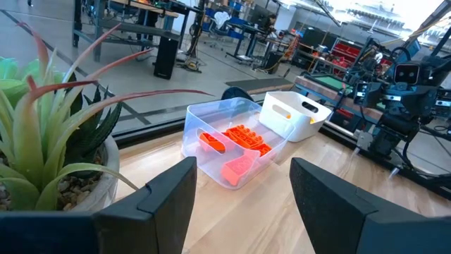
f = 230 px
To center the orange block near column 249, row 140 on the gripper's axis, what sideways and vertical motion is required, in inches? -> Move 1.3 inches to the right and 4.7 inches down.
